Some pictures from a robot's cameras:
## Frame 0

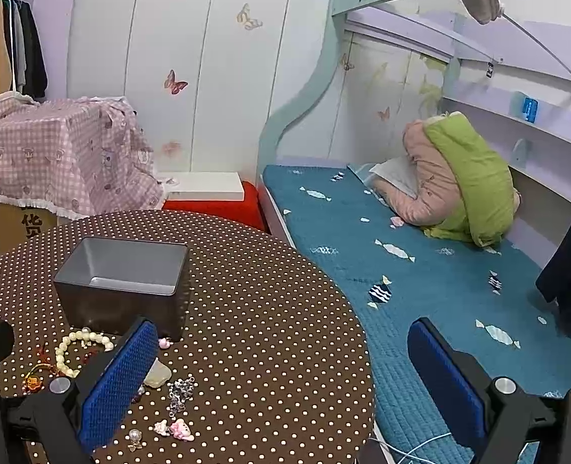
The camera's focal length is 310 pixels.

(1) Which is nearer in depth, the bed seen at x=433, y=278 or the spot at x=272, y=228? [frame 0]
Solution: the bed seen at x=433, y=278
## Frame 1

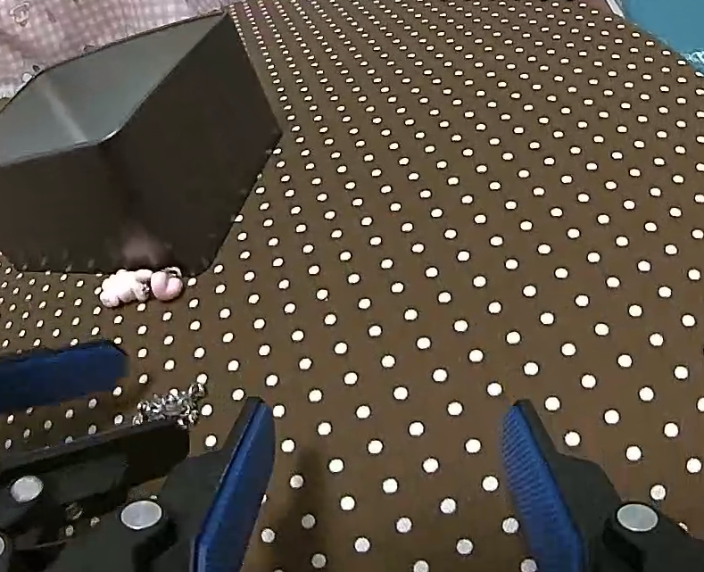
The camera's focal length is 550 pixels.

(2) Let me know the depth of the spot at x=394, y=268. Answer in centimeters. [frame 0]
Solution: approximately 101.1cm
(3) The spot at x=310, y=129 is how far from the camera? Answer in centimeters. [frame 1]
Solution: approximately 25.2cm
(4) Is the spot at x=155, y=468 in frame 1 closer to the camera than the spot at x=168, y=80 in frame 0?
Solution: yes
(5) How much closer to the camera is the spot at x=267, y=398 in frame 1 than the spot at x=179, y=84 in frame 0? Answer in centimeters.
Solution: 124.5cm
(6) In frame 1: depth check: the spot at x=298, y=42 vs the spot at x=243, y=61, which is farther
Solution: the spot at x=298, y=42
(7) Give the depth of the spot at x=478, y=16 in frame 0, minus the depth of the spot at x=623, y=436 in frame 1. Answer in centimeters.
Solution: 49.4cm
